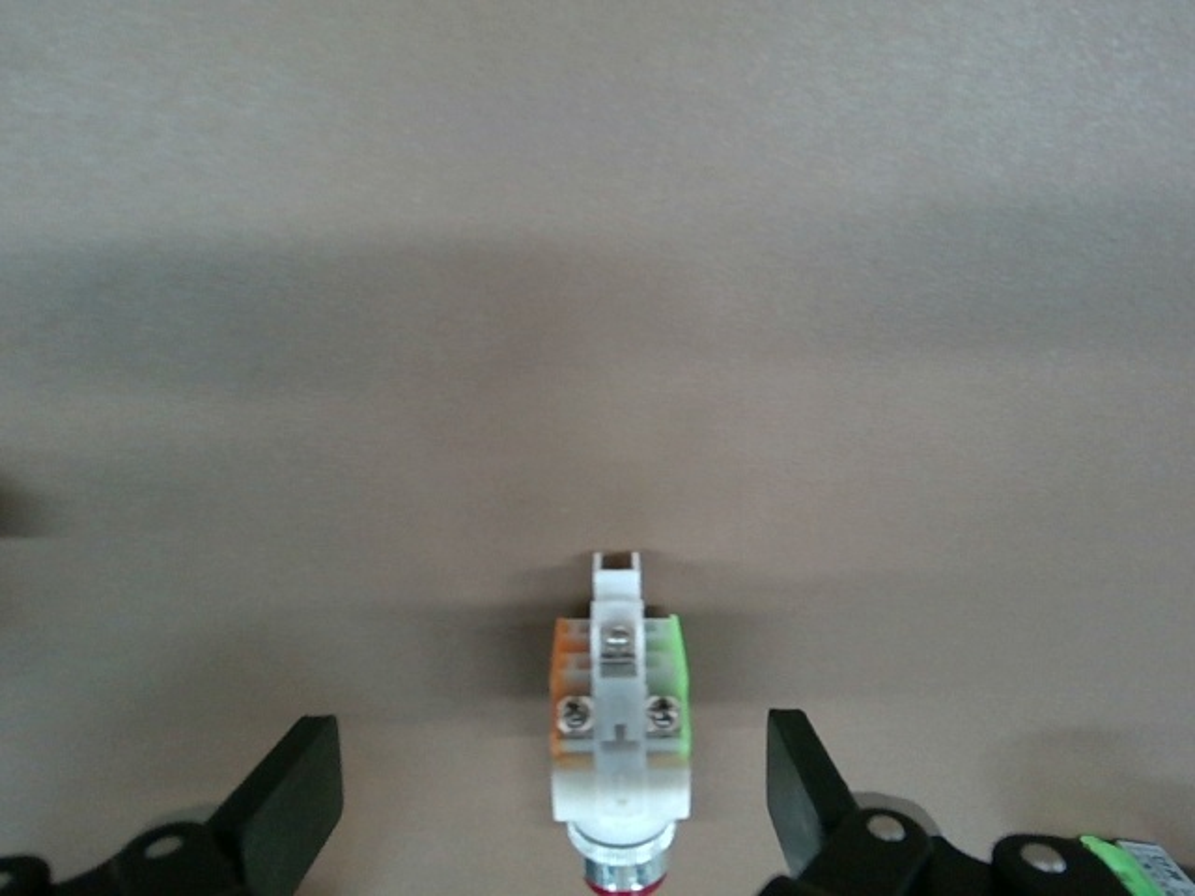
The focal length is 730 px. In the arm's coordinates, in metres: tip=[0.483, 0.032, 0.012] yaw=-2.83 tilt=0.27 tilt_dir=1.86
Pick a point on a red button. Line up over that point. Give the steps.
Red button: at (618, 736)
Going straight down, the gripper lands at: (558, 729)
Offset right in the image ≈ 0.014 m
Offset up in the image ≈ 0.008 m
Image right, in the arm's axes = (cos(yaw), sin(yaw)) = (cos(-2.83), sin(-2.83)) = (-0.952, -0.307)
Image up, in the arm's axes = (-sin(yaw), cos(yaw)) = (0.307, -0.952)
Move = offset right × image right + offset up × image up = 0.014 × (-0.952, -0.307) + 0.008 × (0.307, -0.952) = (-0.011, -0.012) m
Goal = tip + move = (0.483, 0.032) + (-0.011, -0.012) = (0.472, 0.020) m
Length of the move = √((-0.011)² + (-0.012)²) = 0.016 m
Lined up to begin with (within 0.02 m)? 0.016 < 0.02, so yes
